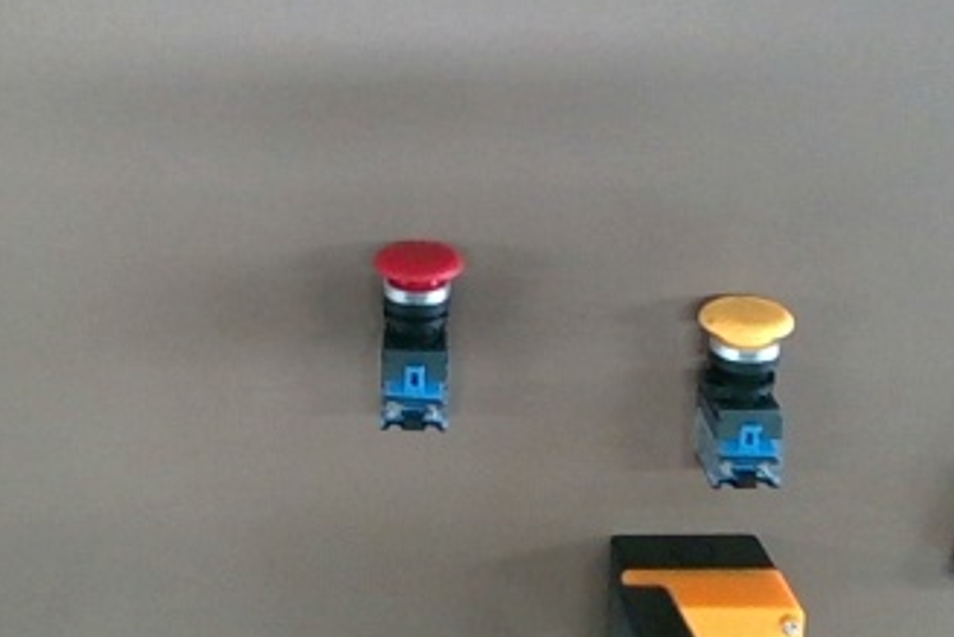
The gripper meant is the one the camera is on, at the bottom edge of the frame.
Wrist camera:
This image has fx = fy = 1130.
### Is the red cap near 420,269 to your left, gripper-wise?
no

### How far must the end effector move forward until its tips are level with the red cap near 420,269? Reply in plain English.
Along the tool axis, the red cap near 420,269 sits beyond the tool tip by 314mm.

